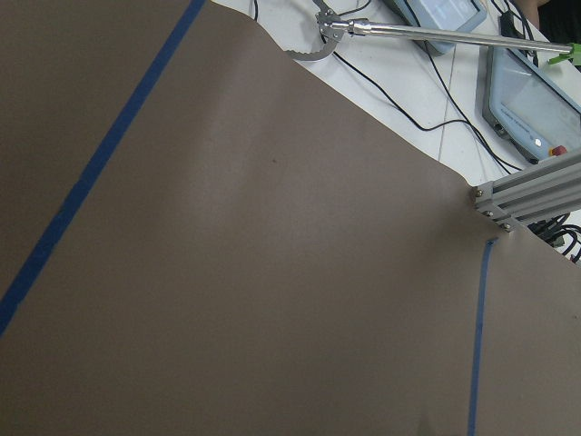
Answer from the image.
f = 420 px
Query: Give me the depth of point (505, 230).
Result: It's about 0.52 m away.
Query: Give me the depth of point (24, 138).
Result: It's about 0.27 m away.
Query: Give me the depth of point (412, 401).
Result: It's about 0.37 m away.
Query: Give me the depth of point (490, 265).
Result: It's about 0.49 m away.
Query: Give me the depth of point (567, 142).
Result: It's about 0.85 m away.
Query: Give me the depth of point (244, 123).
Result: It's about 0.37 m away.
